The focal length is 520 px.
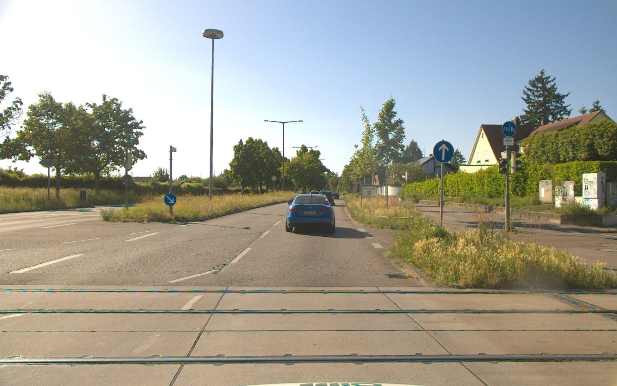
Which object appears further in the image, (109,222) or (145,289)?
(109,222)

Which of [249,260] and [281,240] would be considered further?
[281,240]

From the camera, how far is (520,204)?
27397 mm

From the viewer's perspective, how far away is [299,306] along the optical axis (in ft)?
24.1

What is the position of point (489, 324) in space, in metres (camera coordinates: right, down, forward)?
(2.17, 1.57, 6.37)

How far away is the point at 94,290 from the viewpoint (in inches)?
328

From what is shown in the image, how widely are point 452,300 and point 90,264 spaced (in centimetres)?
757

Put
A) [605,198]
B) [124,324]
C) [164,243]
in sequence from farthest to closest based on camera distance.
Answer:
[605,198] → [164,243] → [124,324]

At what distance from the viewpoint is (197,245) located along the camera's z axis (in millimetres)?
14842

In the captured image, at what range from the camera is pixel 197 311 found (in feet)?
22.6

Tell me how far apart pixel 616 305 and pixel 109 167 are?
67.4 metres

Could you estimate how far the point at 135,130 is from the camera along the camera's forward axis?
66444 millimetres

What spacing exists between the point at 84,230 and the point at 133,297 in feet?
42.6

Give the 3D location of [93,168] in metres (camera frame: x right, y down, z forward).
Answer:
(-26.22, -2.40, 61.66)

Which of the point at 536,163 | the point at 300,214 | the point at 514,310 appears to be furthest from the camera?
the point at 536,163

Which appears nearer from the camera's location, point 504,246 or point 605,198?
point 504,246

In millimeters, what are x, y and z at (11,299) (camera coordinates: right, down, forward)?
(-4380, 1515, 7528)

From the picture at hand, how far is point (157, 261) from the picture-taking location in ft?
37.9

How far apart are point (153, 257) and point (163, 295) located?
4.51 m

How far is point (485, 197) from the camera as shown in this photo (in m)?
35.7

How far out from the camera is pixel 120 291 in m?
8.20

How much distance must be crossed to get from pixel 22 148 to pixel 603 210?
45127mm

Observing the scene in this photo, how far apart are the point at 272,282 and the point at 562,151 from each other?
24694mm
